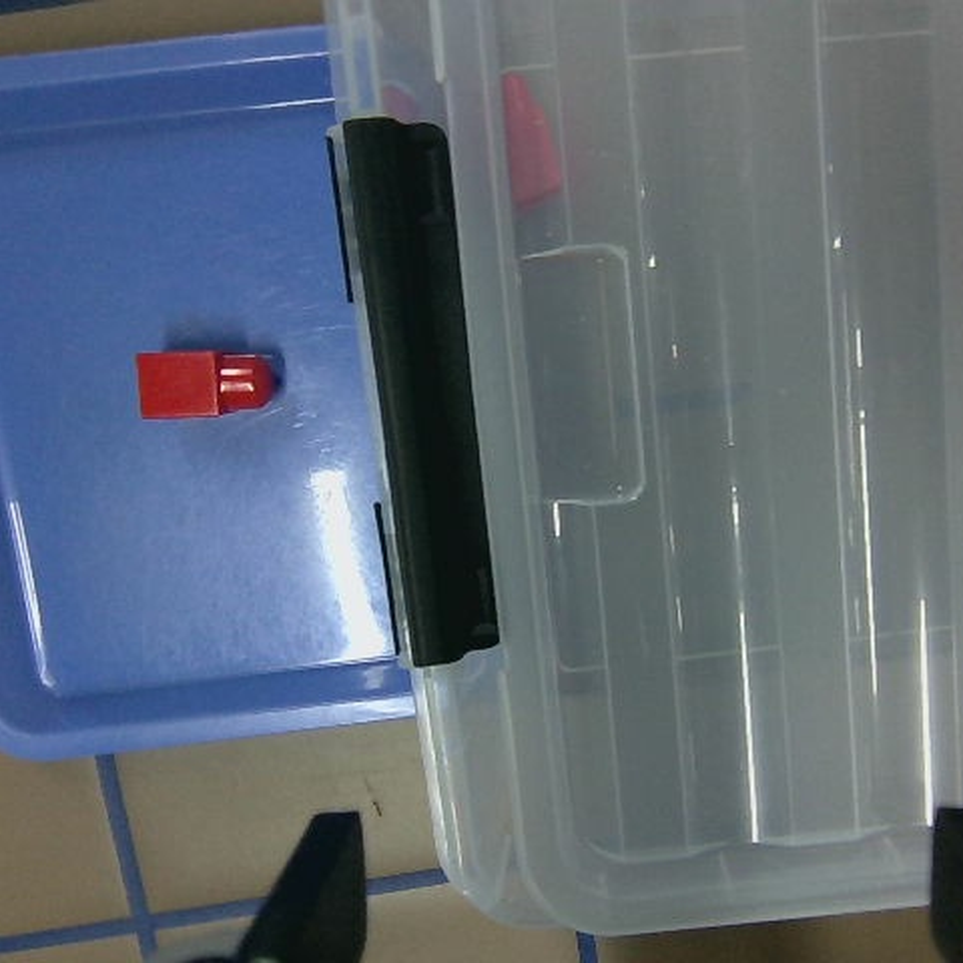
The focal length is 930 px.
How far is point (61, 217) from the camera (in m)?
0.455
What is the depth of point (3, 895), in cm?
50.3
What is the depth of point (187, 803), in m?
0.499
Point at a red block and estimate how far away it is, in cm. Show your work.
Pixel: (181, 382)
Edge pixels: (206, 352), (206, 416)
Apparent size = 416 - 352 = 64 px
Actual size: about 3.0 cm
Depth = focal length * actual size / apparent size = 930 * 3.0 / 64 = 43.6 cm
